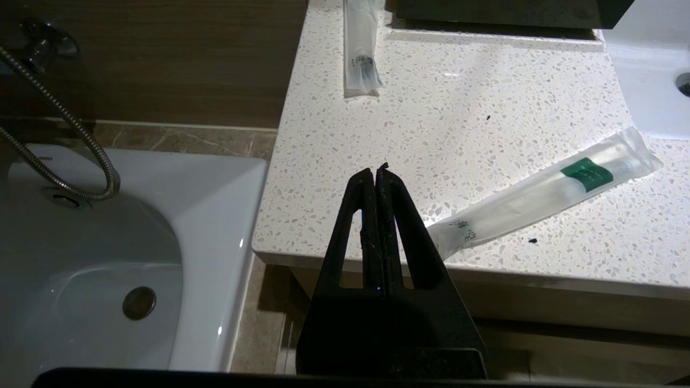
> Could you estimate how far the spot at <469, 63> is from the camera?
Approximately 0.35 m
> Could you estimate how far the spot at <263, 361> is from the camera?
Approximately 0.48 m
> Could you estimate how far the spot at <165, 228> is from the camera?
Approximately 0.59 m
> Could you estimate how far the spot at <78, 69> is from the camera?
Approximately 0.56 m
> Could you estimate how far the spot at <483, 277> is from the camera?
Approximately 0.27 m
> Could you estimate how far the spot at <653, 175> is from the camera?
Approximately 0.28 m
